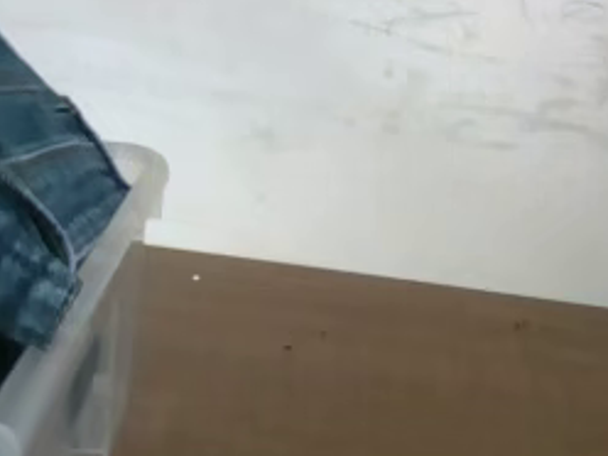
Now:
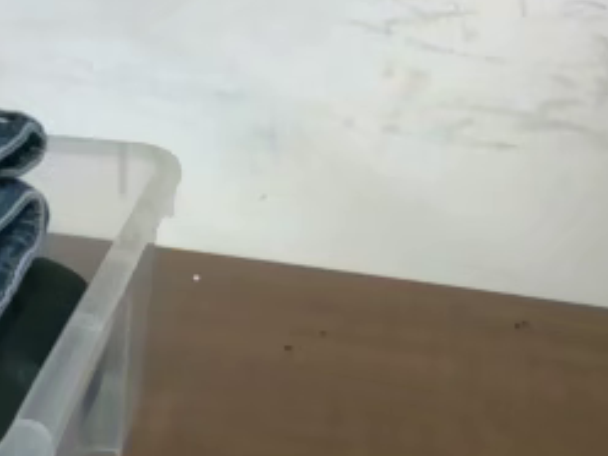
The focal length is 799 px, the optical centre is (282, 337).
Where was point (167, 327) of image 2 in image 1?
[166, 326]
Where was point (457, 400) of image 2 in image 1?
[456, 400]
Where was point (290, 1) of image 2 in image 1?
[289, 0]
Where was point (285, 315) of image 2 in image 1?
[284, 314]
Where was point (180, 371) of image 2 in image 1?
[178, 370]
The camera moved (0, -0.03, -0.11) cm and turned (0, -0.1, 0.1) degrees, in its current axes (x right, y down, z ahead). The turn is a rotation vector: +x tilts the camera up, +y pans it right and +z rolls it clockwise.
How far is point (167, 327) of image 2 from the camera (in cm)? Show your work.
Same point in image 1: (166, 326)
Lens distortion: small
Corrected for the turn = (166, 326) rotated by (0, 0.1, -0.1) degrees = (167, 326)
Disparity in y = 326 - 327 = -1 px, too small to triangulate
Estimated depth ≈ 52.6 cm
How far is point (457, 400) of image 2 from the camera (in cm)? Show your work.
Same point in image 1: (456, 400)
Lens distortion: small
Corrected for the turn = (456, 400) rotated by (0, 0.1, -0.1) degrees = (458, 400)
Disparity in x = 458 - 457 = 1 px, too small to triangulate
Estimated depth ≈ 47.9 cm
